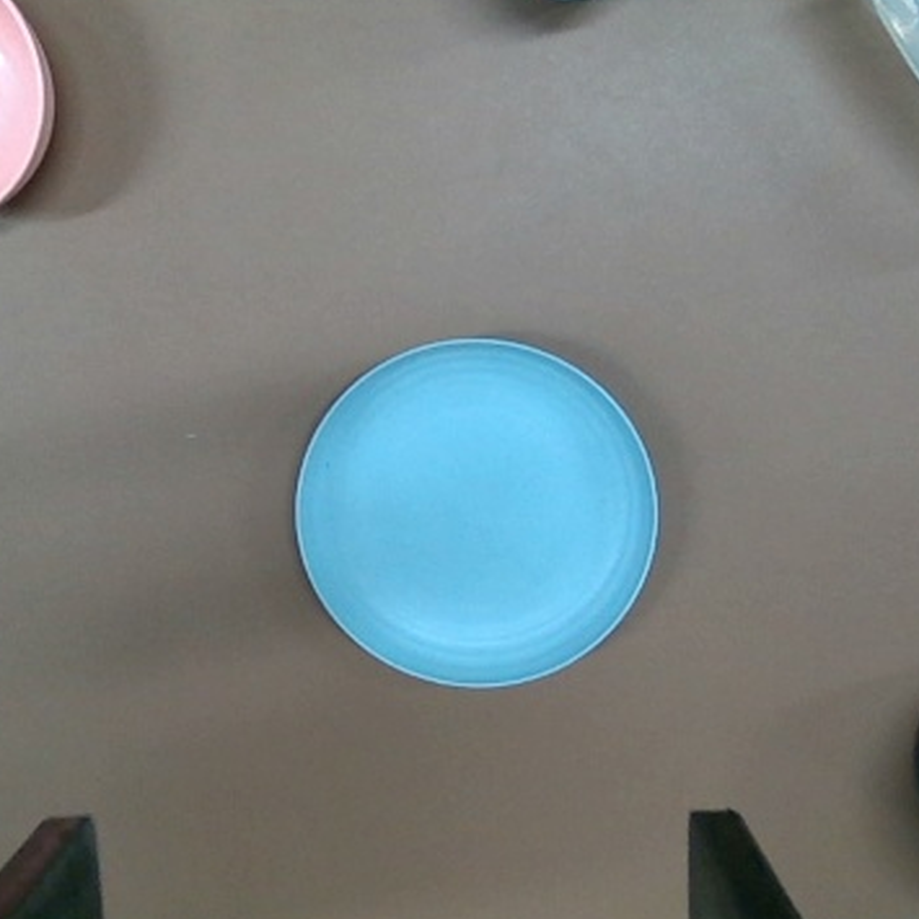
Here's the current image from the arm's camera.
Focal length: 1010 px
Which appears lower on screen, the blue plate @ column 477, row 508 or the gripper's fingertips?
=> the gripper's fingertips
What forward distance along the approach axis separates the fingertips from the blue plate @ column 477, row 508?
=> 0.408 metres
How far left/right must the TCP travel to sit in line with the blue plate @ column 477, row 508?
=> 0.022 metres to the right
